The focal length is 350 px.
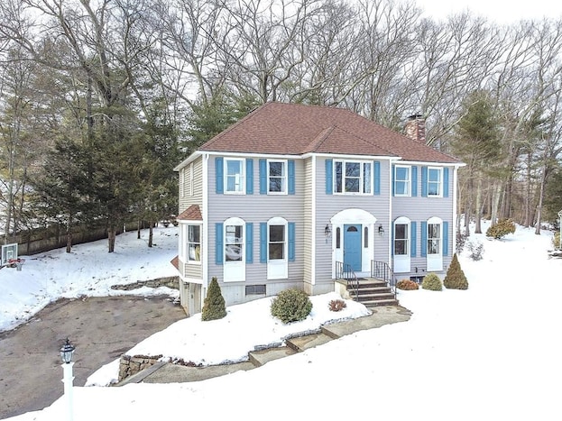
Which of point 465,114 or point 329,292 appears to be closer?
point 329,292

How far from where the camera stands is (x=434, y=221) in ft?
52.7

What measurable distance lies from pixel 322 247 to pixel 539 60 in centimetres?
3052

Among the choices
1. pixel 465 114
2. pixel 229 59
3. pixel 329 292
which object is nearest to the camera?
pixel 329 292

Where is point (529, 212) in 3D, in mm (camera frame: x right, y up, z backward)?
(25284, -189, -35525)

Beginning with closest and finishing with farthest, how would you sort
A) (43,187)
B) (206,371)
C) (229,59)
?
(206,371) → (43,187) → (229,59)

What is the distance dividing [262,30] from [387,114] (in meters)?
13.3

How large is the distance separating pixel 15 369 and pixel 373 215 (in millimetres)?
13276

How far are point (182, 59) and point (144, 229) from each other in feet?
51.6

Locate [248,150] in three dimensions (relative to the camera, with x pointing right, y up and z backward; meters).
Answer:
(-1.26, 2.35, -13.57)

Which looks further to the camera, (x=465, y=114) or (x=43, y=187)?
(x=465, y=114)

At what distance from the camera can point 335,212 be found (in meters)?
13.9

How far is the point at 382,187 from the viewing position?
570 inches

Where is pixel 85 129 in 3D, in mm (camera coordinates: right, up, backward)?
(-14334, 5943, -25592)

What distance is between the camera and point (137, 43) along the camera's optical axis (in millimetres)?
27301

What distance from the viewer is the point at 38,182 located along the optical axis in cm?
2041

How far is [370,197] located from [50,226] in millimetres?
19174

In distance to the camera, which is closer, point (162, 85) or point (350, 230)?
point (350, 230)

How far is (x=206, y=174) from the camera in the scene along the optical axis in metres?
13.2

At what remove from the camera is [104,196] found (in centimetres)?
2166

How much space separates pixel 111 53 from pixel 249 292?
21502mm

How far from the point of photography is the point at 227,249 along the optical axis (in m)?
13.7

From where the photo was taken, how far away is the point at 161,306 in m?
16.9
